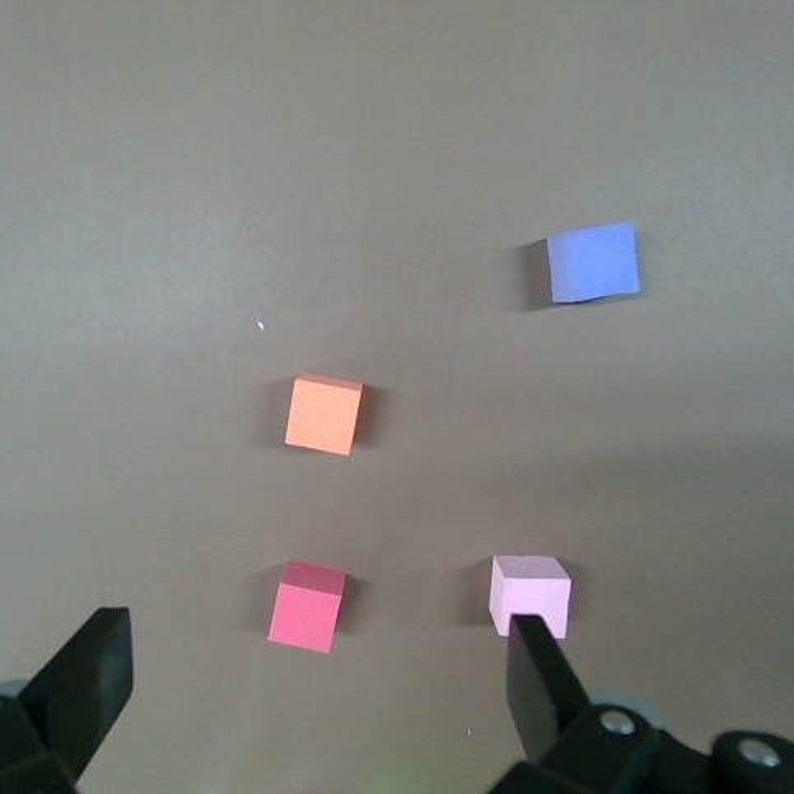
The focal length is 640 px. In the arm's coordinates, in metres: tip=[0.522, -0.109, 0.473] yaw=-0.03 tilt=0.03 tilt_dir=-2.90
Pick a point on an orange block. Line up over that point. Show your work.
Orange block: pixel (325, 406)
Going straight down, the gripper lands at: (366, 420)
Offset right in the image ≈ -0.035 m
Offset up in the image ≈ 0.021 m
Image right, in the arm's axes = (cos(yaw), sin(yaw)) = (cos(-0.03), sin(-0.03)) = (1.000, -0.030)
Image up, in the arm's axes = (-sin(yaw), cos(yaw)) = (0.030, 1.000)
Move = offset right * image right + offset up * image up = -0.035 * (1.000, -0.030) + 0.021 * (0.030, 1.000) = (-0.034, 0.022) m
New position = tip + move = (0.522, -0.109) + (-0.034, 0.022) = (0.488, -0.087) m
Length of the move = sqrt((-0.034)^2 + 0.022^2) = 0.040 m
Lined up already (within 0.02 m)? 0.040 >= 0.02, so no
